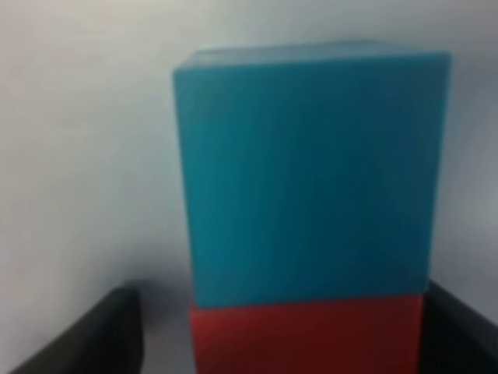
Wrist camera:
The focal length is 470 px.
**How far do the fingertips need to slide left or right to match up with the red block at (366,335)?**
right 1.9 cm

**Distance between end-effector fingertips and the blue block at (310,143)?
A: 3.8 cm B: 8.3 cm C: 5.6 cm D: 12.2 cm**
C: 5.6 cm

